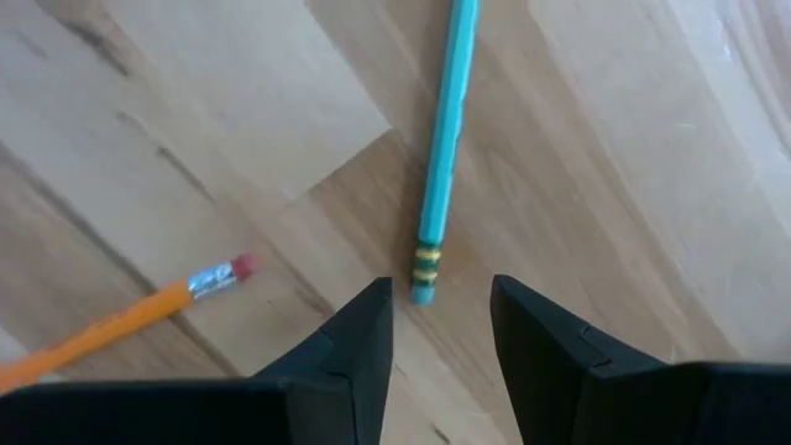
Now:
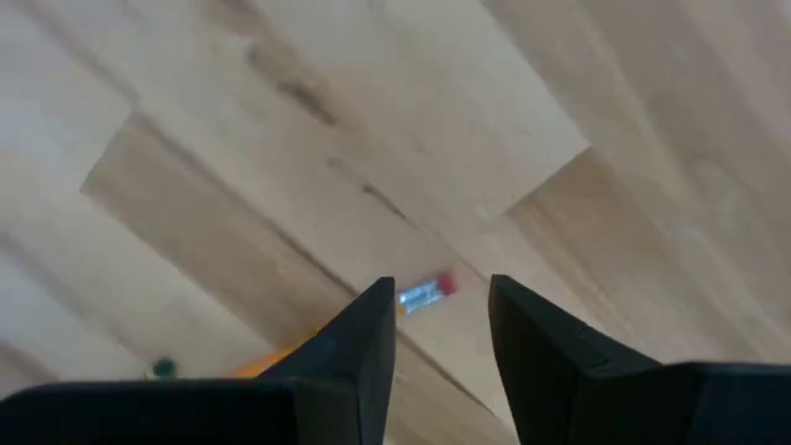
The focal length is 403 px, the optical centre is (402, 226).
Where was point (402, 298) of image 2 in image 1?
[193, 282]
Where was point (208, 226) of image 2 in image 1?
out of view
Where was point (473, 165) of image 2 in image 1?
[277, 137]
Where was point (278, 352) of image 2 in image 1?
[35, 357]
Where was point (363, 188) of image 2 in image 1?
[157, 150]
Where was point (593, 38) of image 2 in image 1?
[388, 26]
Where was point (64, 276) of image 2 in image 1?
out of view
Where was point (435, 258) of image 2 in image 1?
[236, 240]
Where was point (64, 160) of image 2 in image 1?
out of view
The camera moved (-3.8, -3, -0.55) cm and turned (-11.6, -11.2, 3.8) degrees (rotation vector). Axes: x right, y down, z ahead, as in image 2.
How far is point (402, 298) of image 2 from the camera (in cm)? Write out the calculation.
Match in image 1: (193, 282)
Lens distortion: small
With the camera's turn undone = (193, 282) rotated by (11.6, 11.2, -3.8) degrees = (288, 209)
Parallax in x = 288 - 402 = -114 px
Pixels from centre = 288 - 402 = -114 px
Depth = (focal length * move right - pixels from centre * move ahead) / parallax = (403 * (-3.8) - (-114) * (-0.55)) / (-114) = (-1531.4 - 62.7) / (-114) = -1594.1 / (-114) = 14.0 cm
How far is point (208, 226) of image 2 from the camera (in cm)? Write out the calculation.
Match in image 1: out of view, so can't triangulate
Estimated depth: about 13.8 cm
